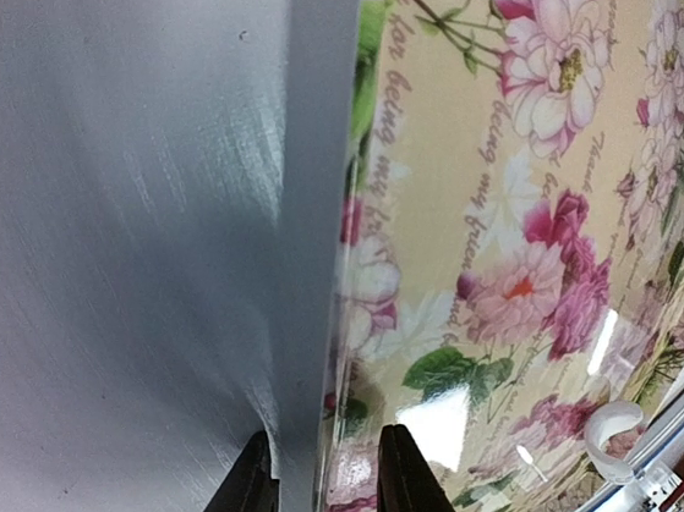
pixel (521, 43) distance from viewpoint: 6.9 cm
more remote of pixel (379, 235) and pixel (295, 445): Pixel (295, 445)
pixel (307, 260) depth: 7.5 cm
